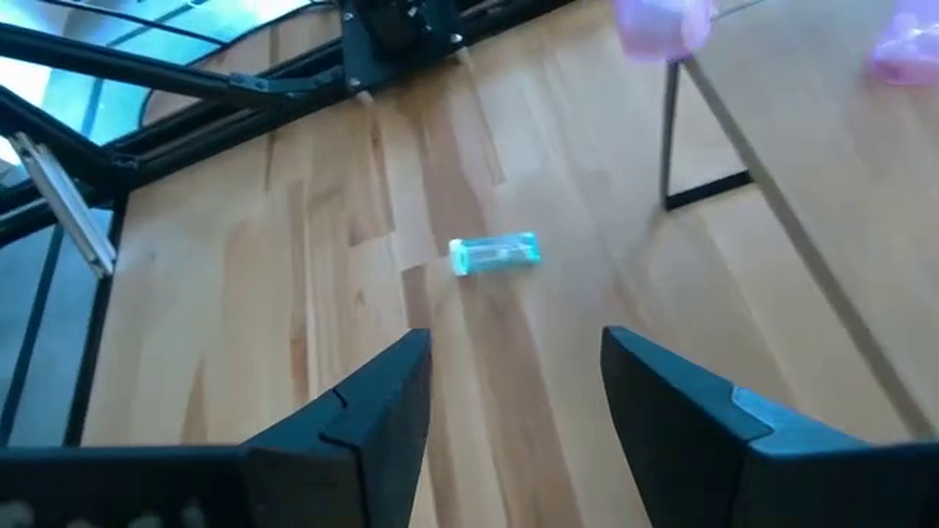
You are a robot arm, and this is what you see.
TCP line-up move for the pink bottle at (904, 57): right 13.7 centimetres, then up 6.5 centimetres
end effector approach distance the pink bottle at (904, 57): 8.4 centimetres
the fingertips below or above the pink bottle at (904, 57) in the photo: below
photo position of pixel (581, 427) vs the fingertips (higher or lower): lower
